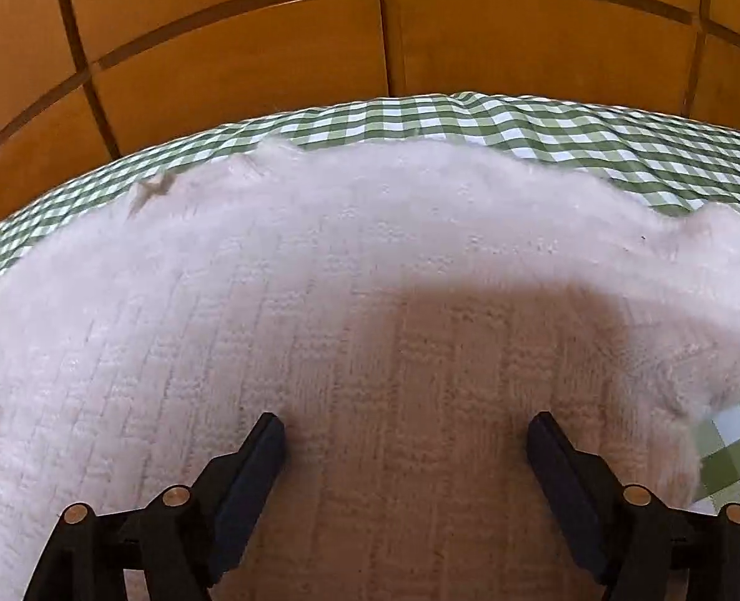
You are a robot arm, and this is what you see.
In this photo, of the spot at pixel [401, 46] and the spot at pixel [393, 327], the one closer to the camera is the spot at pixel [393, 327].
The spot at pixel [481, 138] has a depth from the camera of 24.9 cm.
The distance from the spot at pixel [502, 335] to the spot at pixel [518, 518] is 6.3 cm.
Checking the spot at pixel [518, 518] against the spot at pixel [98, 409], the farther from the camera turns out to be the spot at pixel [98, 409].
